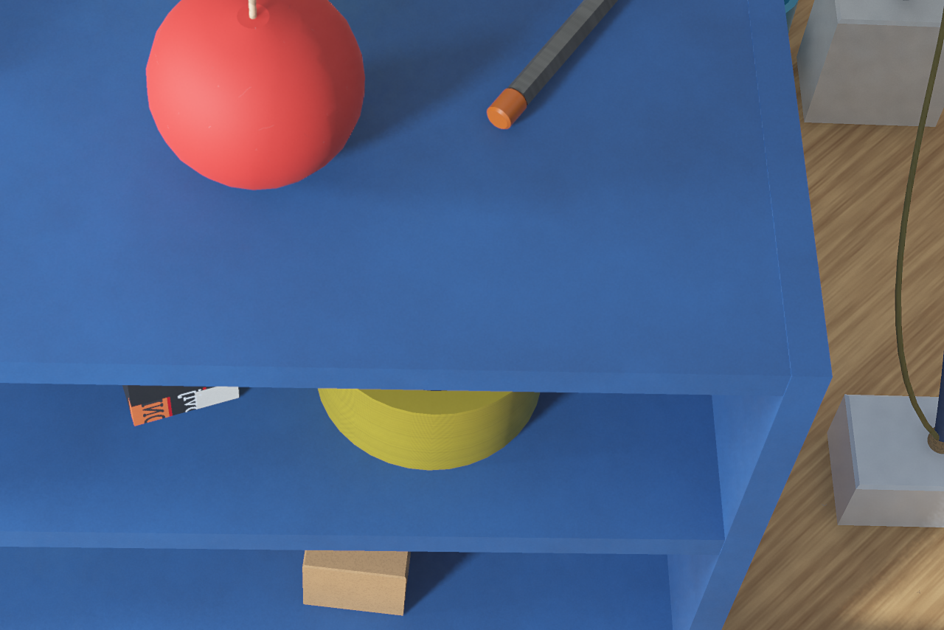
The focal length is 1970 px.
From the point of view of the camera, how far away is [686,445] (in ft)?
2.73

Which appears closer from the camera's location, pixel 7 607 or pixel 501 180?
pixel 501 180

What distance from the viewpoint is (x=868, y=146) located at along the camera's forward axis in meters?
1.28

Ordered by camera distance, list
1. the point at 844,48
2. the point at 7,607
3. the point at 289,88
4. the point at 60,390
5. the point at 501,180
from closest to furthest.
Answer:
the point at 289,88 < the point at 501,180 < the point at 60,390 < the point at 7,607 < the point at 844,48

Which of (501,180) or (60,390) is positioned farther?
(60,390)

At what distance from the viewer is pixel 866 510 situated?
1.12 meters

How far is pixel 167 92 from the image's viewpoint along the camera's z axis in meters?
0.68

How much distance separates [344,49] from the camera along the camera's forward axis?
0.69m

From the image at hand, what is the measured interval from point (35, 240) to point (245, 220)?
0.247 ft

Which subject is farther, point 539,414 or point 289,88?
point 539,414

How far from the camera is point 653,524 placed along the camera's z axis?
0.81 metres

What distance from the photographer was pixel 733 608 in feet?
3.63

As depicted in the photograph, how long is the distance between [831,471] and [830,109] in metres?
0.26

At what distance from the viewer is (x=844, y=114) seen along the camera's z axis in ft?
4.21

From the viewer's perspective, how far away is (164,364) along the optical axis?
681 mm

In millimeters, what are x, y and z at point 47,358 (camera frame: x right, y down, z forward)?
(-146, 15, 680)

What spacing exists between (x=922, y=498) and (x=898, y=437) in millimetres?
37

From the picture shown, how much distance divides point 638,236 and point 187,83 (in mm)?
173

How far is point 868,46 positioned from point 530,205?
560 millimetres

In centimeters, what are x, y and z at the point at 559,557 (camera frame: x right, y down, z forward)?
(4.2, 11.7, 95.1)

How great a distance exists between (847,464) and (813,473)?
0.04 metres

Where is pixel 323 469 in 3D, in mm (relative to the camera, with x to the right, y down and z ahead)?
(-62, 64, 816)

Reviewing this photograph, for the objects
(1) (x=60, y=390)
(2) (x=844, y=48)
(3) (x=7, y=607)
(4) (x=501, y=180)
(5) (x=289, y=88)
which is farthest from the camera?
(2) (x=844, y=48)
